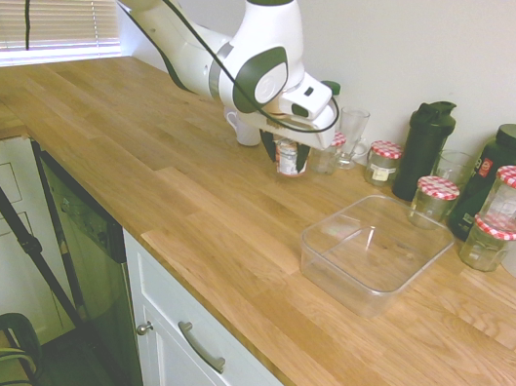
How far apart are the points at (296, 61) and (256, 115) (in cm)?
15.7
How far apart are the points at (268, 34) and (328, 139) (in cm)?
21.6
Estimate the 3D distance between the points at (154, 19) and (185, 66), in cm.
8.4
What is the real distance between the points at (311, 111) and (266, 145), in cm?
18.7
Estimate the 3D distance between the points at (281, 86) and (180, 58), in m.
0.15
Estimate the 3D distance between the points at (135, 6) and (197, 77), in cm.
16.4
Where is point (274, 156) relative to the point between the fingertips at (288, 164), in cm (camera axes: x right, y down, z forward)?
-2.9, -1.6, -0.2
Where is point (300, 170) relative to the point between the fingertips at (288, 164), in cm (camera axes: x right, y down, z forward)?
2.3, 1.8, -3.0
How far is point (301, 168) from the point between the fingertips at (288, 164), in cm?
4.2
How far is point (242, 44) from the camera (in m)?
0.52
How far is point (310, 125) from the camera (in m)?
0.66
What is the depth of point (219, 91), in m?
0.54
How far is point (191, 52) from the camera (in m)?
0.55
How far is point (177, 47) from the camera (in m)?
0.55
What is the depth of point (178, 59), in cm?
55.7
